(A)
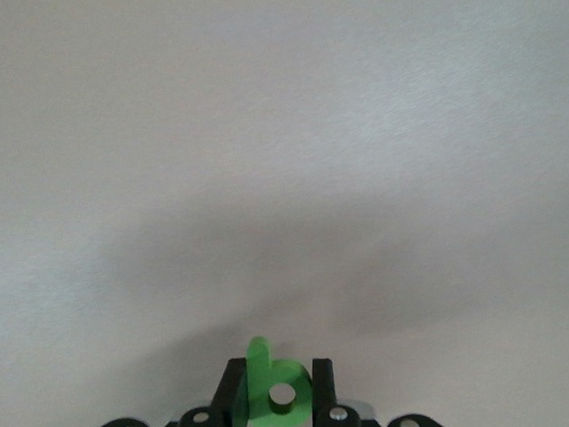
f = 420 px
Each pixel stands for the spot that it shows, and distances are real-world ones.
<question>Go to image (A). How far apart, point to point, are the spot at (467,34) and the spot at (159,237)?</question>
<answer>I get 17.5 cm.</answer>
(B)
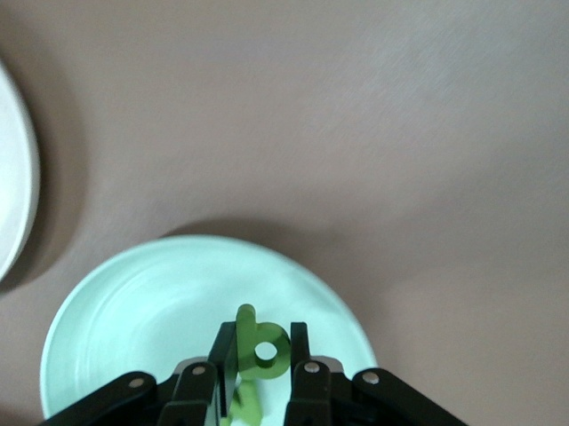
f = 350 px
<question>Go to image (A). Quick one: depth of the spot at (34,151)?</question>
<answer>Around 21.6 cm.</answer>
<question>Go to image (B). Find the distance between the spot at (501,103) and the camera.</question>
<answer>18.8 cm, roughly.</answer>
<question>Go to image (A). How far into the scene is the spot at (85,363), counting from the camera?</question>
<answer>22.2 cm or so.</answer>
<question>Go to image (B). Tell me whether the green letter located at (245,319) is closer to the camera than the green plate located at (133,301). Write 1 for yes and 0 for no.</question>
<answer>1</answer>
